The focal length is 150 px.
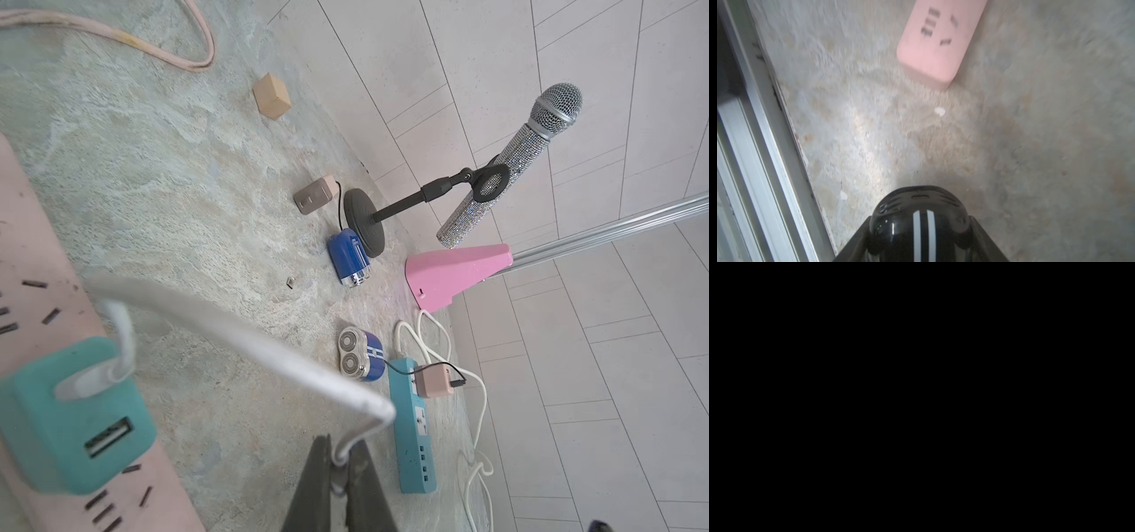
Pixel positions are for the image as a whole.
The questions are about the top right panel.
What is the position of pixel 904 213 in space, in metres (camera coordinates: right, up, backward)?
(-0.007, -0.032, -0.068)

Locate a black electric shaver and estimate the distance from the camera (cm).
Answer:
(916, 229), 6.4 cm

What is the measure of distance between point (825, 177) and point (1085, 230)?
9.23 inches

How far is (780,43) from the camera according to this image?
13.2cm

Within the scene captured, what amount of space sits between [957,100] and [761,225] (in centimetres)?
20.1

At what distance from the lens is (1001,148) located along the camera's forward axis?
12.8cm

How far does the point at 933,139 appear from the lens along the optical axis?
130 millimetres

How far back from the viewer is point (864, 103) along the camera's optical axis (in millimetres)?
131

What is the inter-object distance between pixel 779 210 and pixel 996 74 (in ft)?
0.73

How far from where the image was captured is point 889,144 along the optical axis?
0.13 m

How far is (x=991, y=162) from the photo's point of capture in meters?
0.13

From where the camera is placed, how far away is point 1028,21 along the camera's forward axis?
0.13 m

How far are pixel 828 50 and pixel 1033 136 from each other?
0.19 m

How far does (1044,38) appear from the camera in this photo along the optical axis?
12.6 cm

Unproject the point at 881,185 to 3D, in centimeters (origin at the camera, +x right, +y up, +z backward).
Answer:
(-3.4, -3.8, -13.1)
